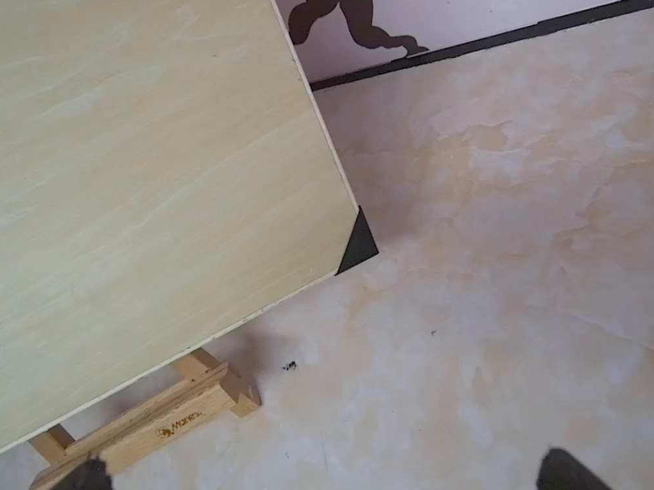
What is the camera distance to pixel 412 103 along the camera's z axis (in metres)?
0.422

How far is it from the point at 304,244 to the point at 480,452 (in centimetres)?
15.4

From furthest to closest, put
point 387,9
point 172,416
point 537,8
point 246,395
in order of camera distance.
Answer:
point 387,9, point 537,8, point 246,395, point 172,416

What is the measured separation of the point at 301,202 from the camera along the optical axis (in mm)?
260

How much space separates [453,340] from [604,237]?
116 millimetres

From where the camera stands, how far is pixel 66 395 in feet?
0.797

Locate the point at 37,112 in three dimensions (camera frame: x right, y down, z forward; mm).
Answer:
(-153, -65, 228)

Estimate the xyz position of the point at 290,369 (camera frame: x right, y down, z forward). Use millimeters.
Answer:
(-29, 90, 343)

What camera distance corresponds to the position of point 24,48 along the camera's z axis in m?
0.225

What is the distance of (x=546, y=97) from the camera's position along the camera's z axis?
35.5 centimetres

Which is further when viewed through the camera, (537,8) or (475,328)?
(537,8)

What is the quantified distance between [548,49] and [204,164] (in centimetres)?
31.4

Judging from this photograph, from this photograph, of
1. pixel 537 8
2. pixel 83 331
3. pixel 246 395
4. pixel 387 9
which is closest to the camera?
pixel 83 331

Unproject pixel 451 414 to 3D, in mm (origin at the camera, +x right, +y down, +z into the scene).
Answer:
(77, 98, 276)

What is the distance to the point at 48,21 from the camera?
227 mm

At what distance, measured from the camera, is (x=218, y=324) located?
0.257 meters

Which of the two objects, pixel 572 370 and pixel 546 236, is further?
pixel 546 236

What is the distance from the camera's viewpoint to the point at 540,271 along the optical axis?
0.960 ft

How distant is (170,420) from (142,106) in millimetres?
188

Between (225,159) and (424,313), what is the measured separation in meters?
0.171

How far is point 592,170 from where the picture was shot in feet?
1.015

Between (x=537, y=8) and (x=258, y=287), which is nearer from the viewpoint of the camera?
(x=258, y=287)

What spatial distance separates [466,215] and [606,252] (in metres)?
0.095
